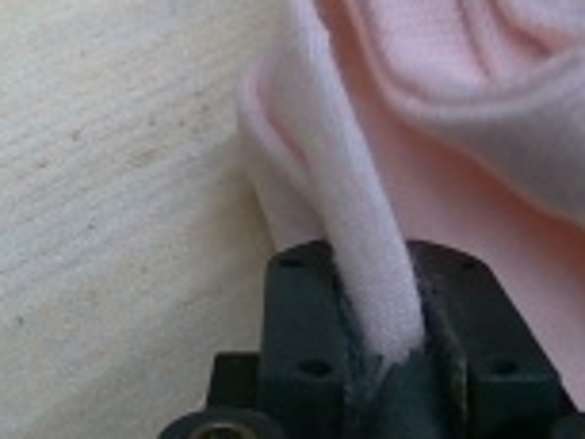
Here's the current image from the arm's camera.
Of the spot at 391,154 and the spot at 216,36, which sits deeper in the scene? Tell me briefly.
The more distant is the spot at 216,36.
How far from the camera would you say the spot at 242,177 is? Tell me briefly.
The depth is 126 mm.
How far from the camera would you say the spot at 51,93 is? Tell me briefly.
Maybe 123 mm.
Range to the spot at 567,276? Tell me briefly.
Around 106 mm.
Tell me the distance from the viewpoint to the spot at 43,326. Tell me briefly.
Roughly 107 mm.
